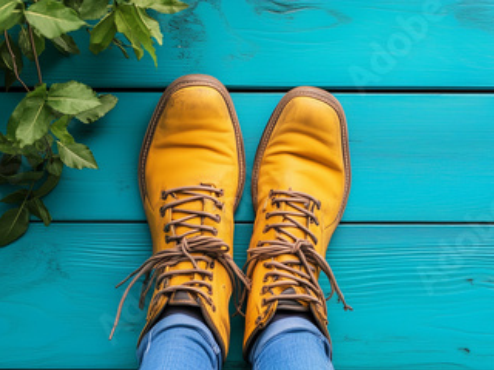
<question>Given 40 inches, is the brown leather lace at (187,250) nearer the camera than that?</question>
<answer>Yes</answer>
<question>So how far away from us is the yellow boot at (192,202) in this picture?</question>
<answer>26.5 inches</answer>
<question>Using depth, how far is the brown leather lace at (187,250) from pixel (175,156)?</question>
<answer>4.2 inches</answer>
